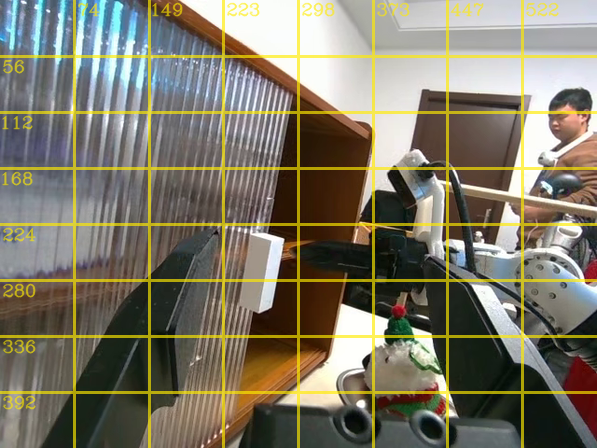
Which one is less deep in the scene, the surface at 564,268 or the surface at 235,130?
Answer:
surface at 235,130
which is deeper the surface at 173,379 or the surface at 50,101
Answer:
surface at 50,101
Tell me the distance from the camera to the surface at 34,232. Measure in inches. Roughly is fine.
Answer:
6
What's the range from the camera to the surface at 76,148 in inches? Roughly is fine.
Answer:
6
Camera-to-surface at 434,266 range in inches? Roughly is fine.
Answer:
4
